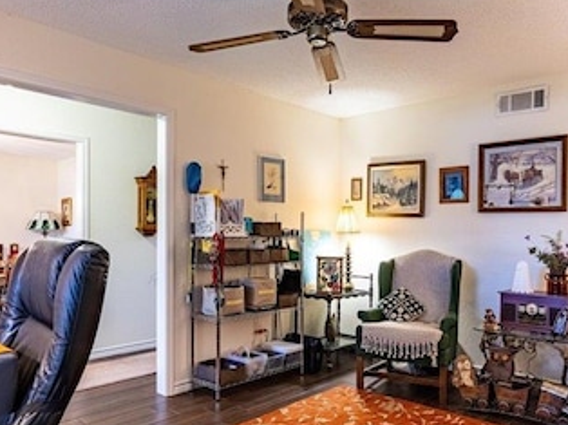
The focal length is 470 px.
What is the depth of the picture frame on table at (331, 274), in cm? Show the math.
Opposite edges: (330, 256), (330, 293)
Physical size ≈ 35.5 cm
Size in the image = 293 − 256 = 37 px
Depth = focal length × physical size ÷ size in the image = 470 × 35.5 ÷ 37 = 450.9 cm
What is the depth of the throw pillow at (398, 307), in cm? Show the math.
Opposite edges: (378, 306), (424, 306)
Physical size ≈ 39.0 cm
Size in the image = 424 − 378 = 46 px
Depth = focal length × physical size ÷ size in the image = 470 × 39.0 ÷ 46 = 398.5 cm
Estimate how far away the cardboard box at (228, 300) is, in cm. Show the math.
Opposite edges: (195, 298), (244, 294)
Physical size ≈ 38.7 cm
Size in the image = √((244 − 195)² + (298 − 294)²) = 49 px
Depth = focal length × physical size ÷ size in the image = 470 × 38.7 ÷ 49 = 371.2 cm
